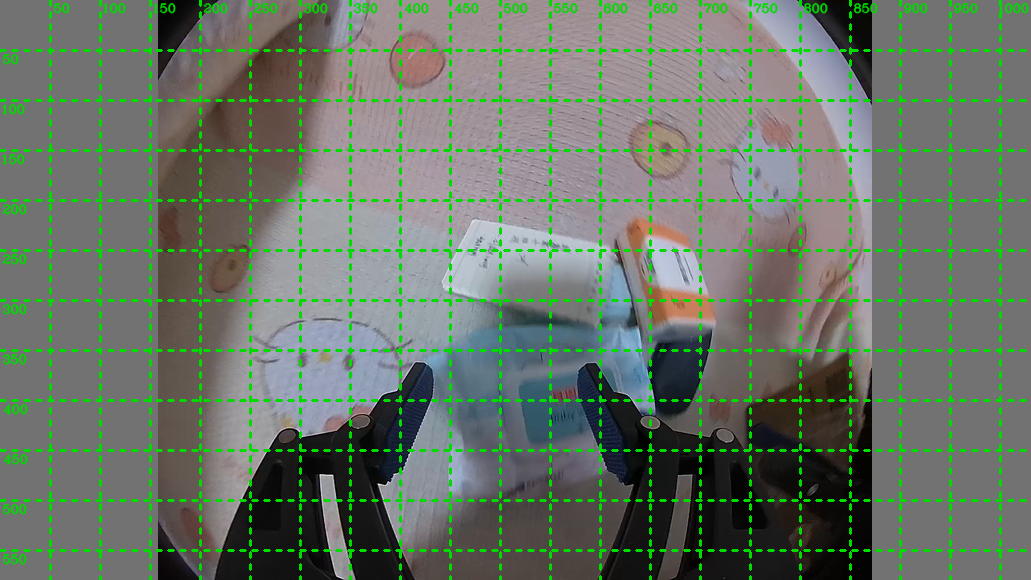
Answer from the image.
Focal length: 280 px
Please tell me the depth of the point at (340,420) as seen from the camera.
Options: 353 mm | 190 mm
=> 190 mm
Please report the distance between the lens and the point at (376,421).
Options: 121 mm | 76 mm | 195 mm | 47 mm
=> 76 mm
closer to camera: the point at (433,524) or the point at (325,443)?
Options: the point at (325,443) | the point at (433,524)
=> the point at (325,443)
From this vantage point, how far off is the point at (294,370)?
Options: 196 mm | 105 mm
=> 196 mm
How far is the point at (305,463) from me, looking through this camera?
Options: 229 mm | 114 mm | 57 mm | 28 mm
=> 57 mm
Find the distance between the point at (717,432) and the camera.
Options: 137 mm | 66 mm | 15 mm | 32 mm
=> 66 mm
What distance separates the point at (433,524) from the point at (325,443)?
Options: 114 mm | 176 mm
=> 176 mm
